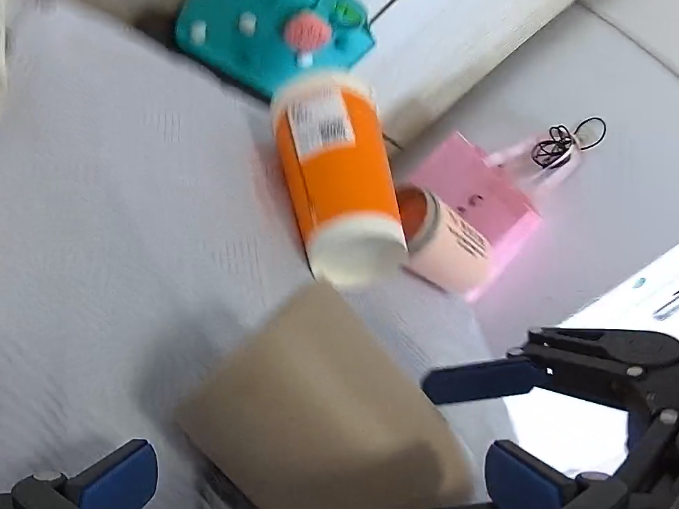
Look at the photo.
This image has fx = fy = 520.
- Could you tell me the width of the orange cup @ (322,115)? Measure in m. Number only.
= 0.064
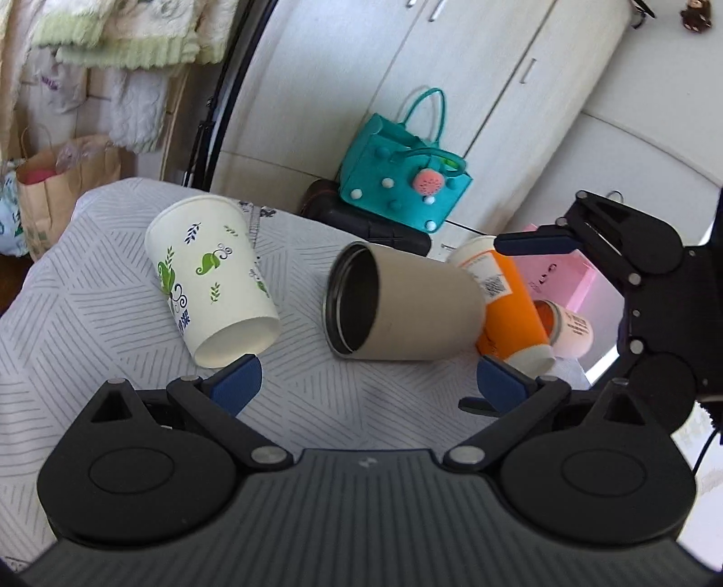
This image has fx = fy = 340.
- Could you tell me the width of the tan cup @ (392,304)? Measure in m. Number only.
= 0.068
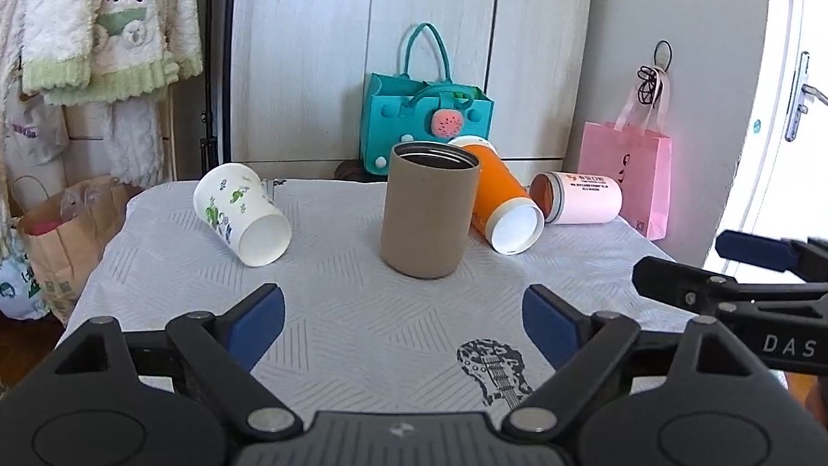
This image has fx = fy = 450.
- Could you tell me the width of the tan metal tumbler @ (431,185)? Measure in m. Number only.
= 0.071
